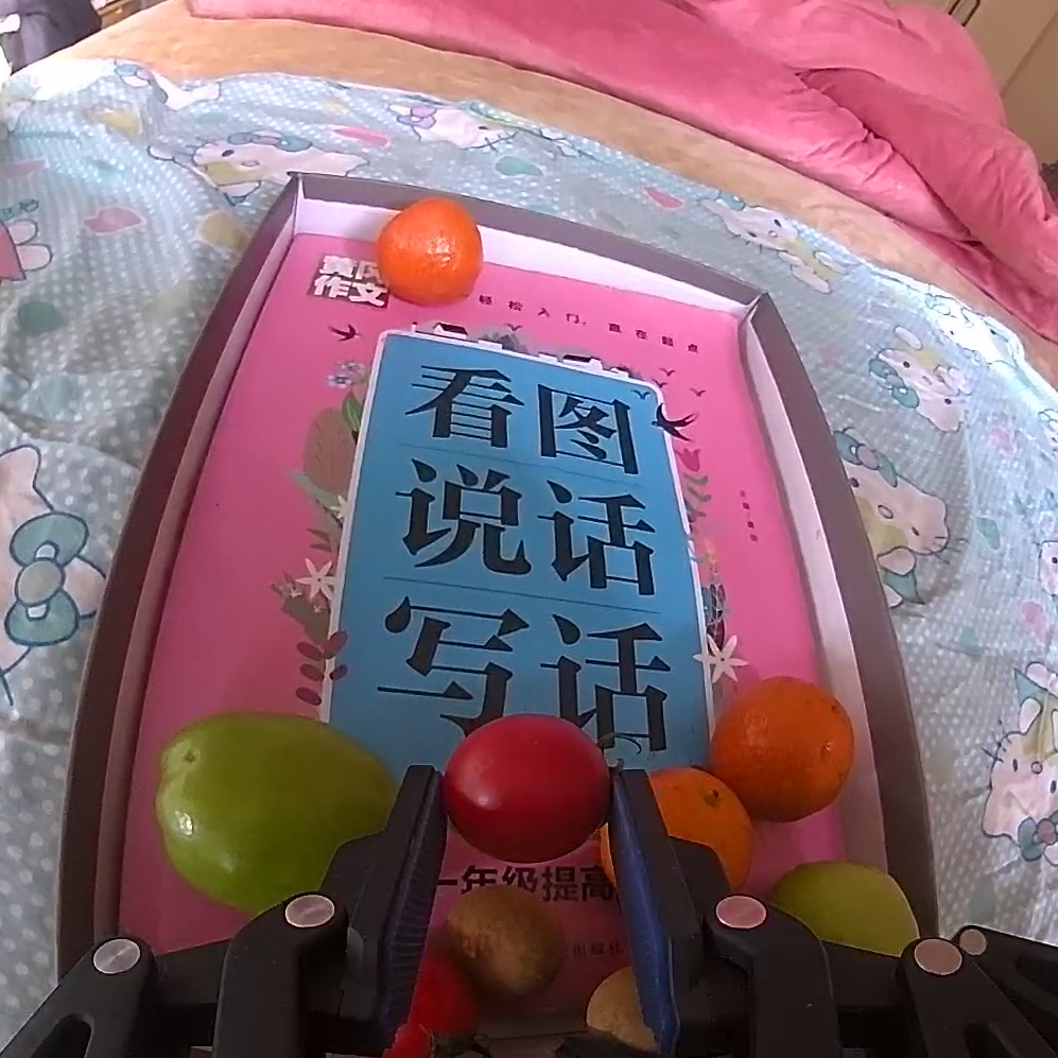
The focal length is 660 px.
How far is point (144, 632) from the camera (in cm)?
14.5
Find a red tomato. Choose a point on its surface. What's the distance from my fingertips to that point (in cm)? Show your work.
Where the fingertips would meet: at (532, 789), depth ~ 13.1 cm
Red tomato: at (525, 784), depth ~ 11.0 cm
Forward = object depth - fingertip depth = 11.0 - 13.1 = -2.1 cm
Right of the fingertips ~ -0.1 cm
Down from the fingertips ~ -0.6 cm
Total distance = sqrt(forward**2 + right**2 + down**2) = sqrt((-2.1)**2 + (-0.1)**2 + (-0.6)**2) = 2.2 cm
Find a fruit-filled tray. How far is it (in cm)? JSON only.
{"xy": [567, 492], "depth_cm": 21.3}
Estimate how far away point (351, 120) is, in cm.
30.4
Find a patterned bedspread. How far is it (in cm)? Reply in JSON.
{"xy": [83, 233], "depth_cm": 20.1}
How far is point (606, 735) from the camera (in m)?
0.180
